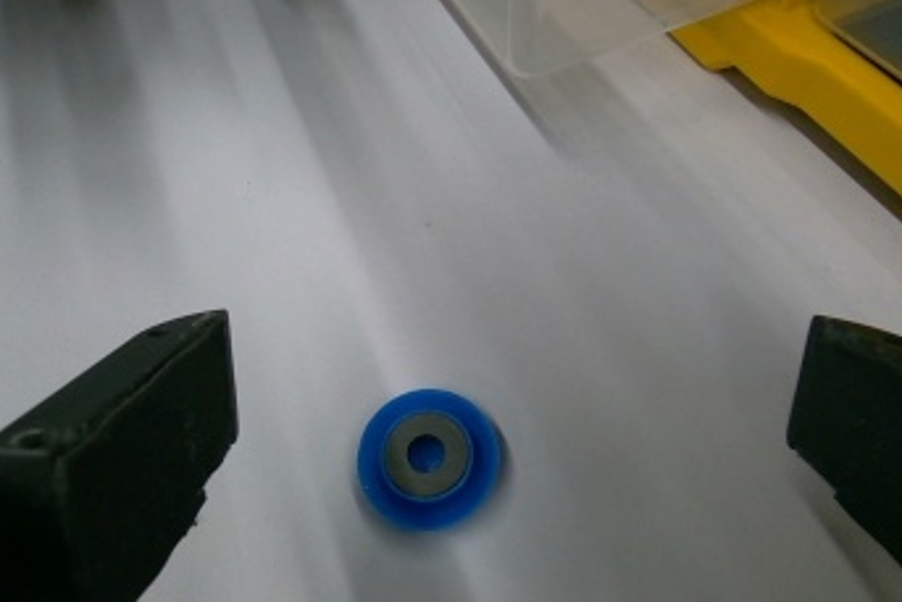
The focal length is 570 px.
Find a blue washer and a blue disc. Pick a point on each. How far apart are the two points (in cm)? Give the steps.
Blue washer: pixel (414, 513), depth ≈ 11.4 cm
Blue disc: pixel (429, 450), depth ≈ 12.1 cm
Offset across the image ≈ 1.1 cm
Depth offset = 12.1 - 11.4 = 0.7 cm
Total distance = √(offset across the image² + depth offset²) = √(1.1² + 0.7²) = 1.3 cm
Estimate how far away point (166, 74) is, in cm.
20.2
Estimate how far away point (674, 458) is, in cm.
12.3
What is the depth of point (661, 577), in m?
0.112
